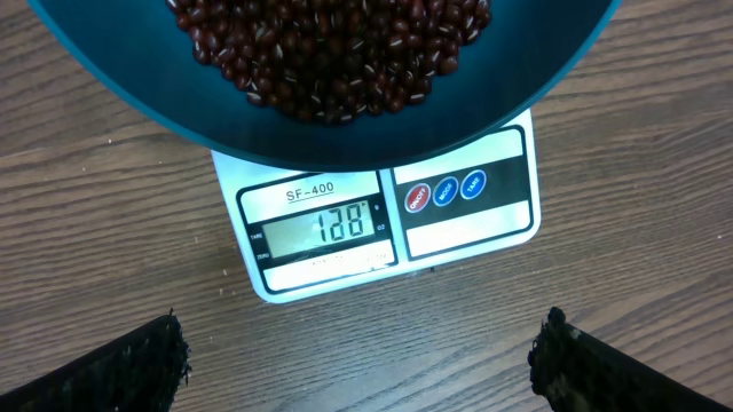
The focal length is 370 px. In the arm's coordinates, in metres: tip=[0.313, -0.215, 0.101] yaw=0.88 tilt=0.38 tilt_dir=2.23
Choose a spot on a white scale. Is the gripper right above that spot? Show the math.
White scale: pixel (337, 230)
Going straight down, the gripper lands at: (350, 258)
Offset right in the image ~ -0.007 m
Offset up in the image ~ 0.015 m
Image right, in the arm's axes = (cos(yaw), sin(yaw)) = (cos(0.88), sin(0.88)) = (0.637, 0.771)
Image up, in the arm's axes = (-sin(yaw), cos(yaw)) = (-0.771, 0.637)
Move = offset right * image right + offset up * image up = -0.007 * (0.637, 0.771) + 0.015 * (-0.771, 0.637) = (-0.016, 0.004) m
New position = tip + move = (0.313, -0.215) + (-0.016, 0.004) = (0.297, -0.211) m
Length of the move = sqrt((-0.016)**2 + 0.004**2) = 0.016 m
Lined up (within 0.02 m)? 0.016 < 0.02, so yes
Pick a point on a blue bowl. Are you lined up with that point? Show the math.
Blue bowl: pixel (120, 34)
Going straight down, the gripper lands at: (350, 258)
Offset right in the image ~ -0.071 m
Offset up in the image ~ 0.083 m
Image right, in the arm's axes = (cos(yaw), sin(yaw)) = (cos(0.88), sin(0.88)) = (0.637, 0.771)
Image up, in the arm's axes = (-sin(yaw), cos(yaw)) = (-0.771, 0.637)
Move = offset right * image right + offset up * image up = -0.071 * (0.637, 0.771) + 0.083 * (-0.771, 0.637) = (-0.109, -0.002) m
New position = tip + move = (0.313, -0.215) + (-0.109, -0.002) = (0.204, -0.217) m
Length of the move = sqrt((-0.109)**2 + (-0.002)**2) = 0.109 m
Lined up (within 0.02 m)? 0.109 >= 0.02, so no
